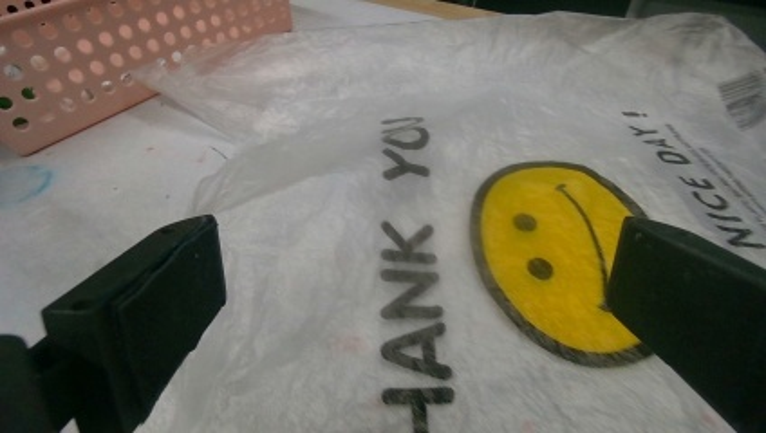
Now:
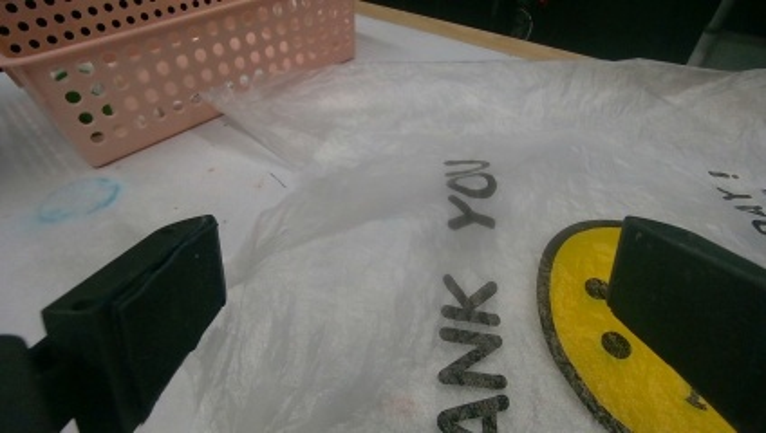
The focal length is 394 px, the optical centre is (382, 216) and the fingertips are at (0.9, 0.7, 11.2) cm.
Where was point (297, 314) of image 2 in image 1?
[241, 269]
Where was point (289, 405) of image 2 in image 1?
[239, 351]
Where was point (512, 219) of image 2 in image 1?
[445, 167]
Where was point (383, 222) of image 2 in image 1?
[321, 178]
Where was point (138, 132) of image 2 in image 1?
[66, 116]
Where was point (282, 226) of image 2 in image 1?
[222, 190]
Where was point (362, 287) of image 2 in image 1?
[302, 239]
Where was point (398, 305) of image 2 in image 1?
[338, 253]
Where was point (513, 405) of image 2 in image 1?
[450, 329]
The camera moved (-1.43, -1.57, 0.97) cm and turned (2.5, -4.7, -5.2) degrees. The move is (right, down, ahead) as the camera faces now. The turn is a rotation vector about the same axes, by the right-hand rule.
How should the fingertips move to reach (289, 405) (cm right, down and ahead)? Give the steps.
In image 1: (239, 351)
Lens distortion: small
Corrected for the turn = (239, 351) rotated by (-2.5, 4.7, 5.2) degrees = (261, 355)
Shift in y = 355 - 405 = -50 px
Pixels from centre = 355 - 216 = 139 px
Depth = (focal length × move down - pixels from centre × move ahead) / shift = (394 × (-1.57) - 139 × 0.97) / (-50) = (-618.58 - 134.83) / (-50) = -753.41 / (-50) = 15.1 cm
Right of the camera = (x - centre x) × depth / focal length = (289 - 382) × 15.1 / 394 = -3.6 cm
Down from the camera = (y - centre y) × depth / focal length = (405 - 216) × 15.1 / 394 = 7.2 cm
From the fingertips = (right, down, depth) - fingertips = (-3.6, 7.2, 15.1) - (0.9, 0.7, 11.2) = (-4.5, 6.5, 3.9) cm
Would closing now pinch that exact spot? no
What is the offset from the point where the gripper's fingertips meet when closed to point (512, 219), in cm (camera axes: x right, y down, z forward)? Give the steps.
In image 1: (445, 167)
Lens distortion: small
Corrected for the turn = (445, 167) rotated by (-2.5, 4.7, 5.2) degrees = (482, 191)
Shift in x = 482 - 512 = -30 px
Pixels from centre = 482 - 382 = 100 px
Depth = (focal length × move right - pixels from centre × move ahead) / shift = (394 × (-1.43) - 100 × 0.97) / (-30) = (-563.42 - 97) / (-30) = -660.42 / (-30) = 22.0 cm
Right of the camera = (x - centre x) × depth / focal length = (512 - 382) × 22.0 / 394 = 7.3 cm
Down from the camera = (y - centre y) × depth / focal length = (219 - 216) × 22.0 / 394 = 0.2 cm
From the fingertips = (right, down, depth) - fingertips = (7.3, 0.2, 22.0) - (0.9, 0.7, 11.2) = (6.4, -0.5, 10.8) cm
Would closing now pinch that exact spot? no
